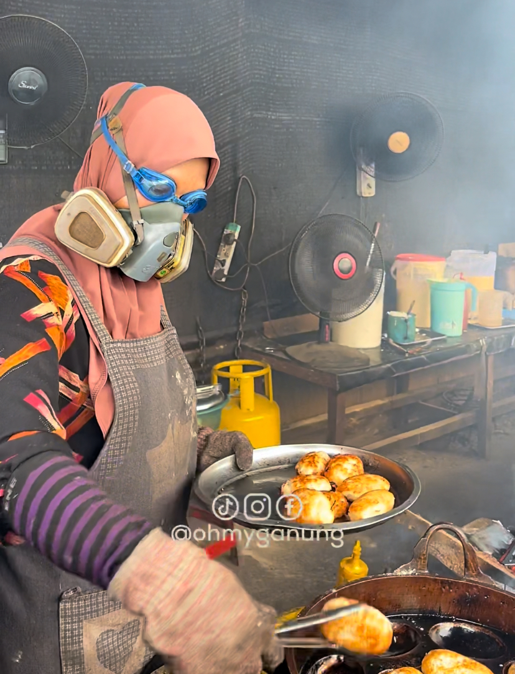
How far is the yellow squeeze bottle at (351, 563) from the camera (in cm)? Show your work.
Endpoints: (356, 540), (356, 580)
Actual size ≈ 12.6 cm
Size in pixels = 580 − 540 = 40 px
Focal length ≈ 580 px
Distance from the camera = focal length × actual size / size in pixels = 580 × 12.6 / 40 = 182.7 cm
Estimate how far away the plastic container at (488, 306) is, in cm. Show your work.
Endpoints: (490, 290), (490, 327)
Actual size ≈ 31.7 cm
Size in pixels = 327 − 290 = 37 px
Distance from the camera = focal length × actual size / size in pixels = 580 × 31.7 / 37 = 496.9 cm
